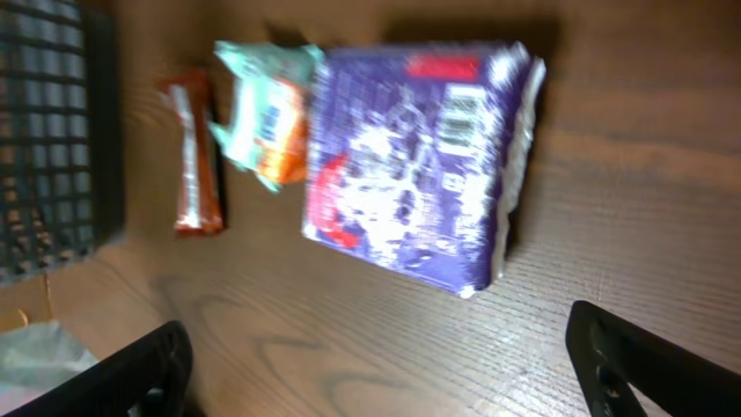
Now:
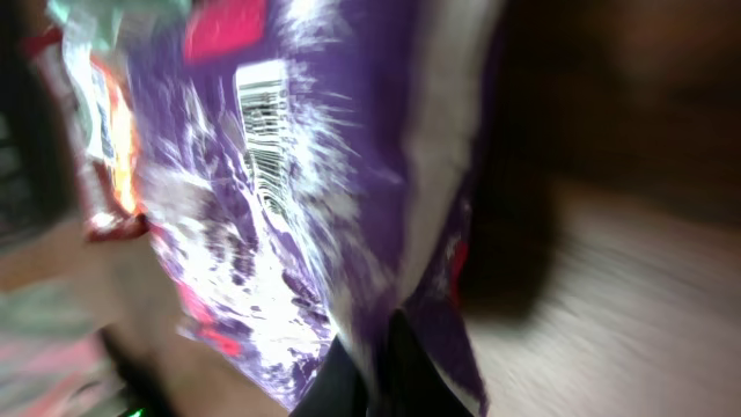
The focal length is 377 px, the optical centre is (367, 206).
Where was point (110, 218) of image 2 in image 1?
[203, 215]
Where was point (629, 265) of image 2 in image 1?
[602, 168]
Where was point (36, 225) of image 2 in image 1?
[93, 241]
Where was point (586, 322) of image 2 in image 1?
[584, 206]
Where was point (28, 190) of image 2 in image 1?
[94, 209]
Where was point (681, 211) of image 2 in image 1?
[621, 137]
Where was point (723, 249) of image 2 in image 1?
[640, 151]
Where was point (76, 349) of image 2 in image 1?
hidden
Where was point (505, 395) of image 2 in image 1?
[540, 270]
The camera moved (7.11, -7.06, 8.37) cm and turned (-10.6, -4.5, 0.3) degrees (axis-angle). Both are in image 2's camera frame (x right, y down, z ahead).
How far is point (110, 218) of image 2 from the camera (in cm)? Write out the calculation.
Same point in image 1: (203, 215)
Lens distortion: small
Without the rotation = (203, 215) rotated by (10.6, 4.5, -0.3) degrees = (235, 146)
Shift in x = 235 - 110 = 125 px
Pixels from centre = 235 - 367 = -132 px
Depth = (focal length * move right - pixels from centre * move ahead) / shift = (377 * 7.11 - (-132) * 8.37) / 125 = (2680.47 - (-1104.84)) / 125 = 3785.31 / 125 = 30.3 cm
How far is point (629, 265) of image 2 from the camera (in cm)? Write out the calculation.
Same point in image 1: (602, 168)
Lens distortion: small
Without the rotation = (602, 168) rotated by (10.6, 4.5, -0.3) degrees = (655, 90)
Shift in y = 90 - 265 = -175 px
Pixels from centre = 90 - 206 = -116 px
Depth = (focal length * move down - pixels from centre * move ahead) / shift = (377 * (-7.06) - (-116) * 8.37) / (-175) = (-2661.62 - (-970.92)) / (-175) = -1690.7 / (-175) = 9.7 cm
